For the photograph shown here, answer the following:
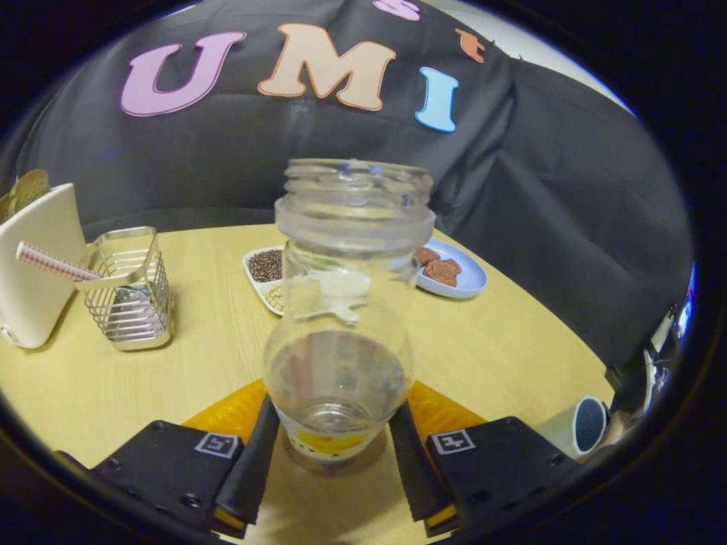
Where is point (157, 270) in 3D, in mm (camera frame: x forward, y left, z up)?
(176, 194, 5)

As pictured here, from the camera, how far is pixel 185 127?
1.159ft

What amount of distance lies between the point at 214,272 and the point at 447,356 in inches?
12.71

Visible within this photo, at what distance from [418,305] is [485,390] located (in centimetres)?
17.0

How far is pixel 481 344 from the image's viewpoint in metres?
0.30

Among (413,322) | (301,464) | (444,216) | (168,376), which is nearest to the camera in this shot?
(301,464)

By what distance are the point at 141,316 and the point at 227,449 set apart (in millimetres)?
190

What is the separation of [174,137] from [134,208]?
8.69 inches

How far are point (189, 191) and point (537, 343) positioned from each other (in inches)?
31.26

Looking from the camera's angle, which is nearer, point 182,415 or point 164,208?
point 182,415

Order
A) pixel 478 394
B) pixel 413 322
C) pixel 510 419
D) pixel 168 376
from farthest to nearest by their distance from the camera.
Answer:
1. pixel 413 322
2. pixel 478 394
3. pixel 168 376
4. pixel 510 419

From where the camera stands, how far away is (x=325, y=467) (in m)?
0.12

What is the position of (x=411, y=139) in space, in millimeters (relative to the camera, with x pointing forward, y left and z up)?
(665, -161, 477)

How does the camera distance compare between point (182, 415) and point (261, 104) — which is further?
point (261, 104)

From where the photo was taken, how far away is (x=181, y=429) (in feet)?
0.18

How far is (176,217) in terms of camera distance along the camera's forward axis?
1.540 ft

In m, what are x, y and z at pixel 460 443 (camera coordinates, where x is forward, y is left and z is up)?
(0.062, -0.037, -0.068)

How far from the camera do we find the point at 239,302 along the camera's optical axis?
261 millimetres

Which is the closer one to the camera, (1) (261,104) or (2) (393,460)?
(2) (393,460)

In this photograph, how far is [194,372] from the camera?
160mm

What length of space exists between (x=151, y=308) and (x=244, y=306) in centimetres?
11.5

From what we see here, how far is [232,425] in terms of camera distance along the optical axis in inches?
2.96

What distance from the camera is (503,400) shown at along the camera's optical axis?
0.674 feet
